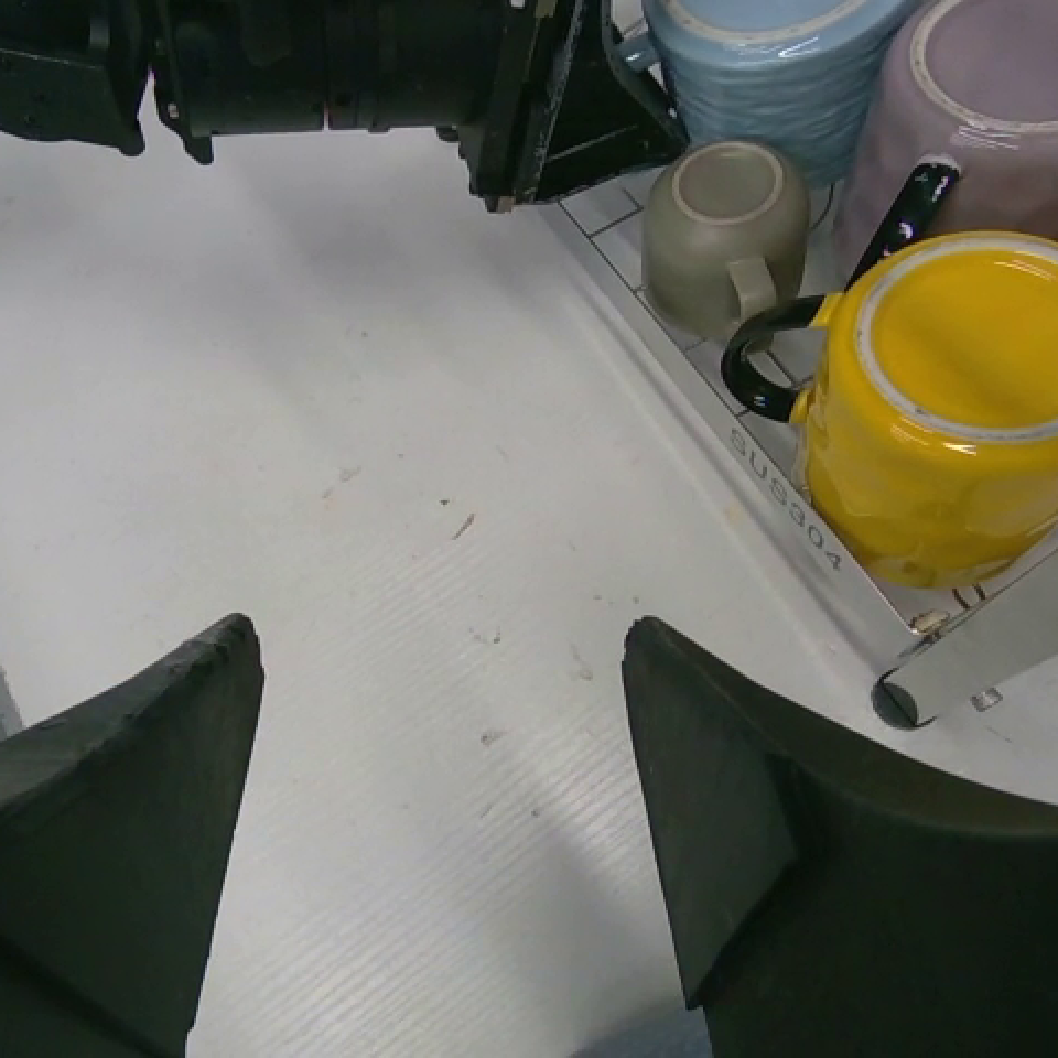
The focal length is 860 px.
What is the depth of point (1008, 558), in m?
0.275
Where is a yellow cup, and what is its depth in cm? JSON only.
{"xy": [984, 375], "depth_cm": 23.1}
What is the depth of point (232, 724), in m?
0.131
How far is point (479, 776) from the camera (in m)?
0.357
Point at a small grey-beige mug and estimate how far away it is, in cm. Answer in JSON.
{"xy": [728, 208], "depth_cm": 31.4}
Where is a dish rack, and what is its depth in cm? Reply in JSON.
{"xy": [944, 649], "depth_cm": 26.4}
